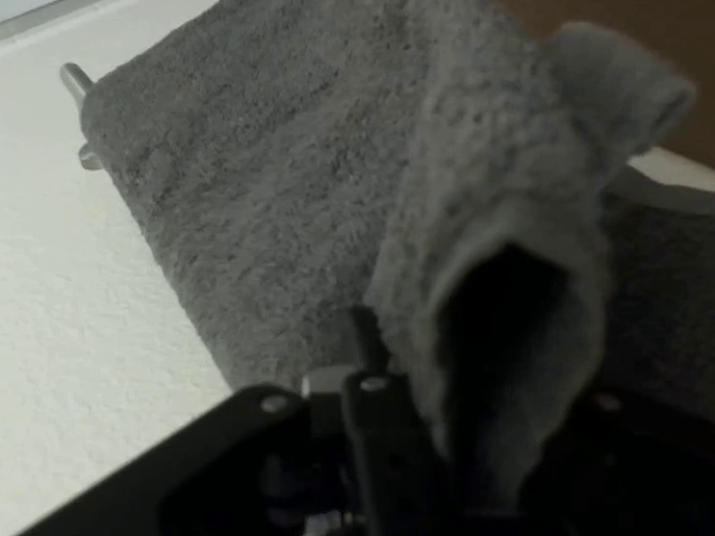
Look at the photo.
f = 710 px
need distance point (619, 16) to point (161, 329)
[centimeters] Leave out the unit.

29.1

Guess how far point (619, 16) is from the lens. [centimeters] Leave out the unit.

39.0

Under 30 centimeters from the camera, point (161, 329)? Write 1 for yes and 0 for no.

0

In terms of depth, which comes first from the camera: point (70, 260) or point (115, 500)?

point (115, 500)

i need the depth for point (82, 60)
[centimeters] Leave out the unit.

72.6

